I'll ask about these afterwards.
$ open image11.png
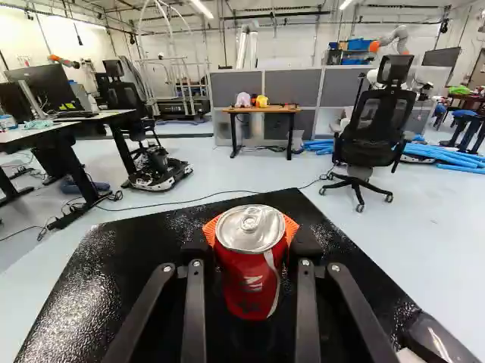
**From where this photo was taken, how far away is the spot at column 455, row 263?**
1.15 m

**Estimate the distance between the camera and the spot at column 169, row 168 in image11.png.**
2.18 m

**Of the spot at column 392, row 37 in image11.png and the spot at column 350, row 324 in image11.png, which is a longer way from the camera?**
The spot at column 392, row 37 in image11.png

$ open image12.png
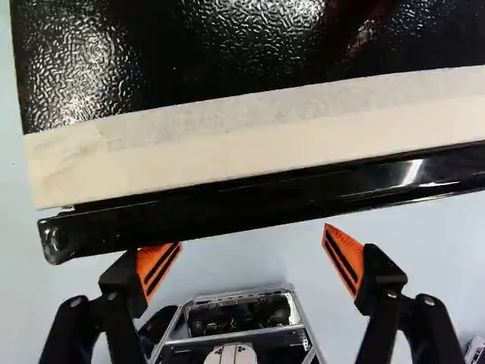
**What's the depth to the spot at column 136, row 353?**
0.08 m

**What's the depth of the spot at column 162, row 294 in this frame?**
0.95 m

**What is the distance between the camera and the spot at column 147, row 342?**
0.78 m

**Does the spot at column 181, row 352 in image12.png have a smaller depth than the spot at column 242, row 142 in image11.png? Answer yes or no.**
Yes

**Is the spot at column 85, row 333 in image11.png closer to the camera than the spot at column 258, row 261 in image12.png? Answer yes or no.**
Yes

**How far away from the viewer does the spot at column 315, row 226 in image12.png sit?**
0.93 m

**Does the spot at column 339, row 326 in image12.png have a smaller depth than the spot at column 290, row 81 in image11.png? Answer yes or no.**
Yes

